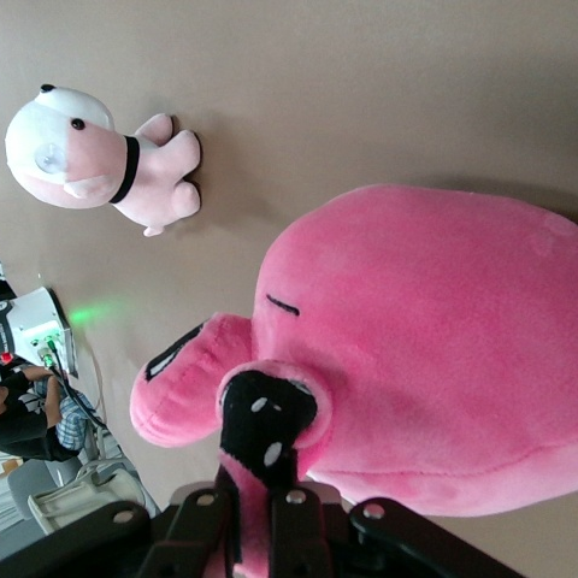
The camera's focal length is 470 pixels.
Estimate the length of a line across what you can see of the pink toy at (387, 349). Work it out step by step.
True size ≈ 13.4 cm
Endpoints: (346, 193), (431, 514)
Apparent size = √((431 − 346)² + (514 − 193)²) = 332 px
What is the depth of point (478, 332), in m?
0.16
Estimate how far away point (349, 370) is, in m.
0.16
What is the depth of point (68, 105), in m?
0.41
